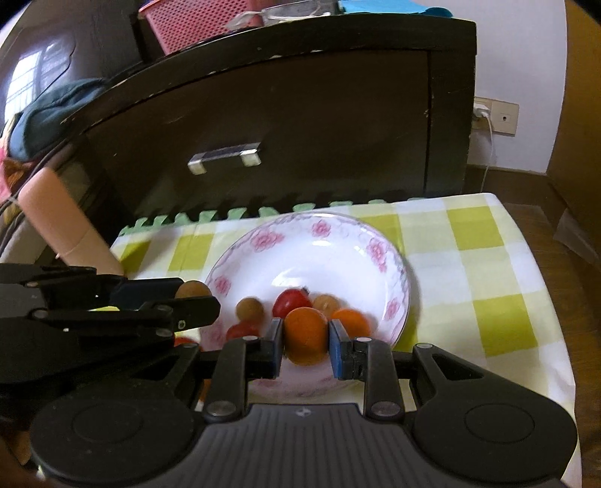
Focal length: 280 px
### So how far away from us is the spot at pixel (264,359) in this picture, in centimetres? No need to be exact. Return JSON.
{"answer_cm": 10}

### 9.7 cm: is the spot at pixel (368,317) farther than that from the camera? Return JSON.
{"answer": true}

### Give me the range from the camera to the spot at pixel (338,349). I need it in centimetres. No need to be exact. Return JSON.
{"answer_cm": 11}

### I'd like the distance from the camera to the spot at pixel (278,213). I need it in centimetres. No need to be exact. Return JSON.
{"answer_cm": 36}

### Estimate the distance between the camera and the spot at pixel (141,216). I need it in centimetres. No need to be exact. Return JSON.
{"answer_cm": 41}

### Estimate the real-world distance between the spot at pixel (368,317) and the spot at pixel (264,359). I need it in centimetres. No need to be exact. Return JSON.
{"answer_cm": 15}

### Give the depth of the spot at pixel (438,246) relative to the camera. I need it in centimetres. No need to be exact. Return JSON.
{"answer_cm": 26}

